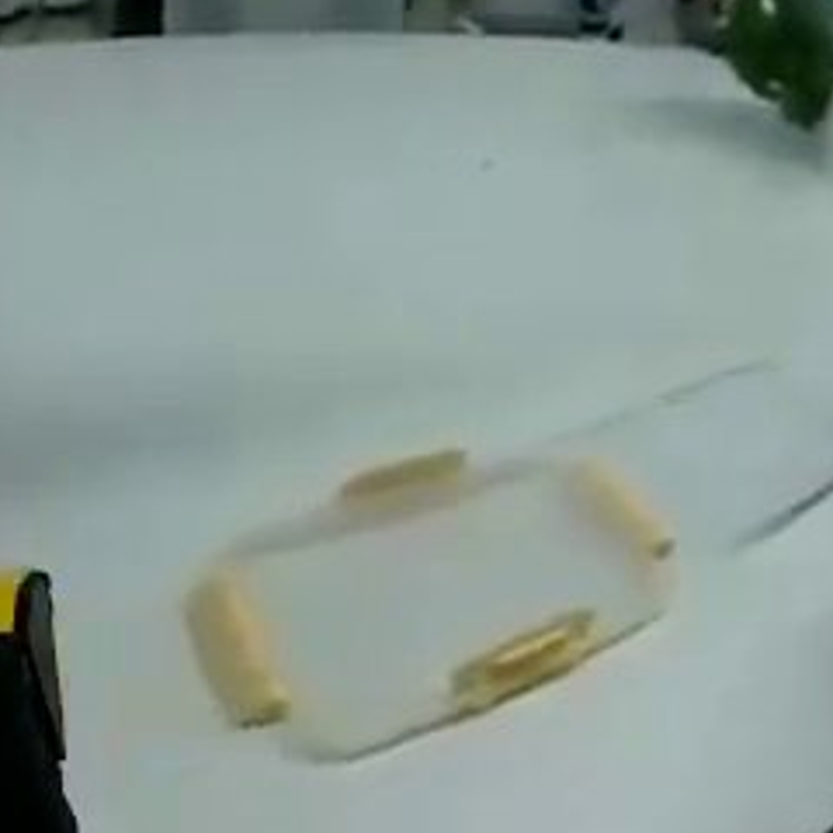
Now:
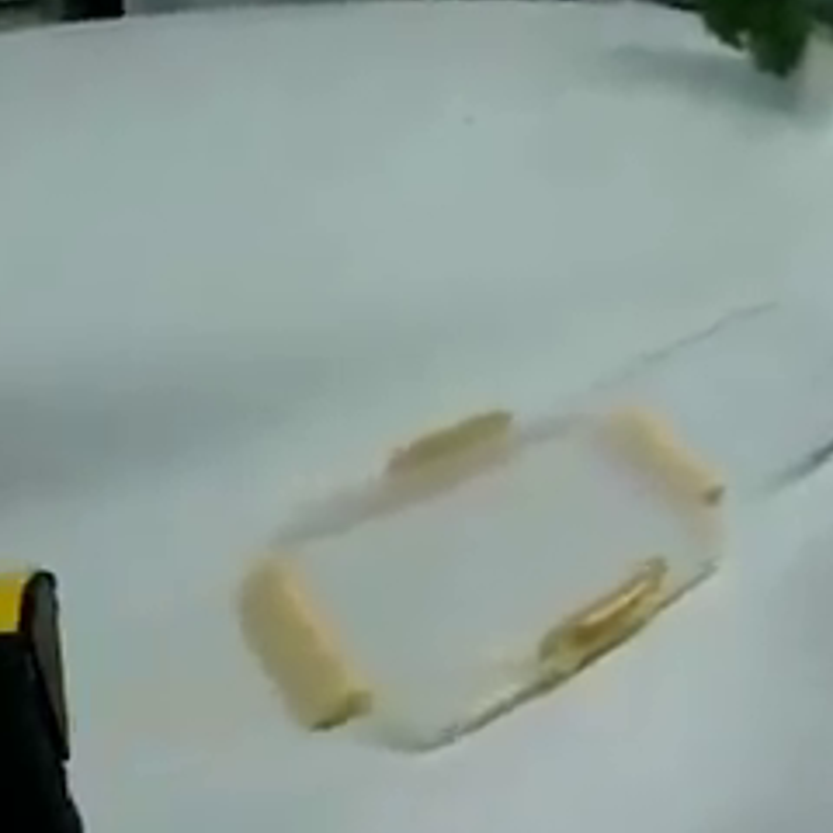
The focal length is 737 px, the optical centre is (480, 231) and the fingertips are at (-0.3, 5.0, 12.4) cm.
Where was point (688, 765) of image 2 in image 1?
[594, 808]
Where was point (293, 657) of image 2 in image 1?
[226, 664]
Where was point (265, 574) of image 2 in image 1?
[211, 586]
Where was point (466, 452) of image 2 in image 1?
[419, 487]
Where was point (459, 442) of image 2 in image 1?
[411, 477]
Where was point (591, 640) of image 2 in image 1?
[509, 678]
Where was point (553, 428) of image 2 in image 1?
[515, 471]
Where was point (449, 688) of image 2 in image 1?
[370, 708]
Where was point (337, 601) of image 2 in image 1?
[276, 616]
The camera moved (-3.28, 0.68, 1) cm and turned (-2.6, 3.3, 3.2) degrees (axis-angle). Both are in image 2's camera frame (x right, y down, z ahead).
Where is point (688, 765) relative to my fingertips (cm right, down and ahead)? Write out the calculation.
Match in image 1: (594, 808)
Lens distortion: too large to triangulate
Depth ≈ 19.9 cm
Right of the camera ≈ 7.3 cm
Down from the camera ≈ 18.6 cm
Offset = (right, down, depth) − fingertips = (7.3, 18.6, 19.9) − (-0.3, 5.0, 12.4) = (7.6, 13.6, 7.5) cm
Between the fingers? no
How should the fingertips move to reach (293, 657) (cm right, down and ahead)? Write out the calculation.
Match in image 1: (226, 664)
Lens distortion: too large to triangulate
Depth ≈ 22.3 cm
Right of the camera ≈ -6.6 cm
Down from the camera ≈ 15.1 cm
Offset = (right, down, depth) − fingertips = (-6.6, 15.1, 22.3) − (-0.3, 5.0, 12.4) = (-6.3, 10.1, 9.9) cm
Between the fingers? no
